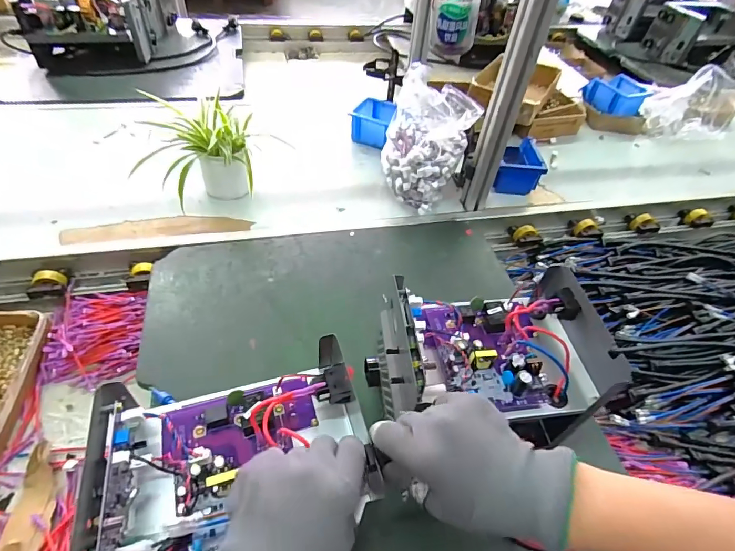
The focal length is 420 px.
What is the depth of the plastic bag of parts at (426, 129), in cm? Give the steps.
Edges: (451, 85), (400, 200)
True size: about 25.0 cm
Size in pixels = sqrt((451 - 400)^2 + (200 - 85)^2) = 126 px
Depth = focal length * true size / size in pixels = 420 * 25.0 / 126 = 83.3 cm
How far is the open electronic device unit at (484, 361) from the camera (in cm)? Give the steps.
Edges: (364, 363), (627, 363)
True size: about 27.9 cm
Size in pixels = 627 - 364 = 263 px
Depth = focal length * true size / size in pixels = 420 * 27.9 / 263 = 44.6 cm
